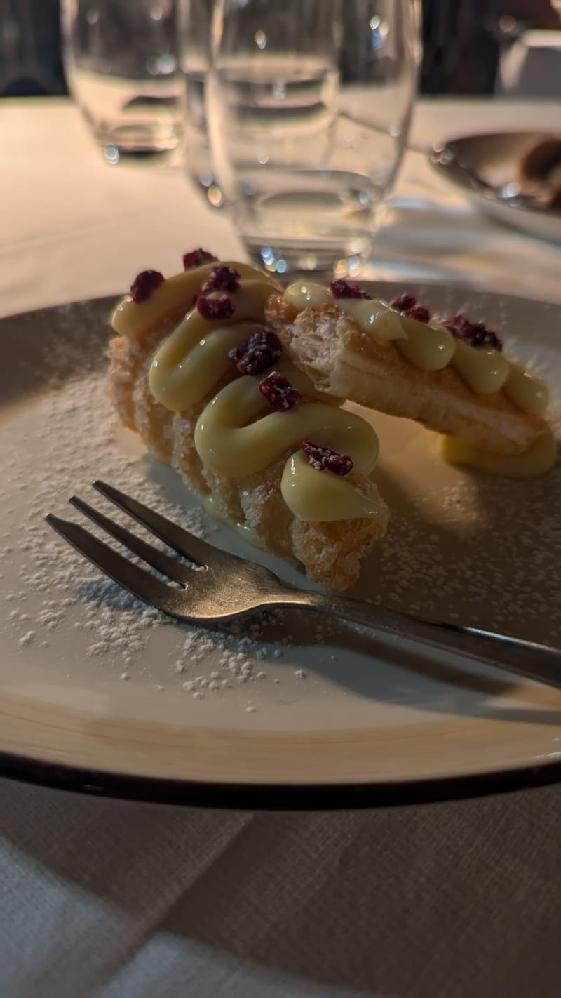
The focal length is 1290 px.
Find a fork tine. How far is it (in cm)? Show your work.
Position in the image: (120, 567)
Opposite edges: (46, 516), (182, 615)
Span in pixels = sqrt((182 - 46)^2 + (615 - 516)^2) = 168 px
Real span ≈ 3.6 cm
Depth = focal length * real span / span in pixels = 1290 * 3.6 / 168 = 27.6 cm
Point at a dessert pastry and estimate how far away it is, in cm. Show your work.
Position in the image: (246, 415)
Opposite edges: (139, 274), (360, 562)
Span in pixels = sqrt((360 - 139)^2 + (562 - 274)^2) = 363 px
Real span ≈ 8.4 cm
Depth = focal length * real span / span in pixels = 1290 * 8.4 / 363 = 29.9 cm
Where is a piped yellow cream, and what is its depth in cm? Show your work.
Position in the image: (431, 345)
Opposite edges: (290, 285), (547, 399)
Span in pixels = sqrt((547 - 290)^2 + (399 - 285)^2) = 281 px
Real span ≈ 6.7 cm
Depth = focal length * real span / span in pixels = 1290 * 6.7 / 281 = 30.8 cm
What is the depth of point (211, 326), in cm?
31.3
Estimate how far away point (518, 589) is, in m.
0.28
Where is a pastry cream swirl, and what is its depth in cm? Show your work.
Position in the image: (242, 398)
Opposite edges: (153, 293), (364, 516)
Span in pixels = sqrt((364 - 153)^2 + (516 - 293)^2) = 307 px
Real span ≈ 7.0 cm
Depth = focal length * real span / span in pixels = 1290 * 7.0 / 307 = 29.4 cm
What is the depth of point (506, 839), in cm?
23.4
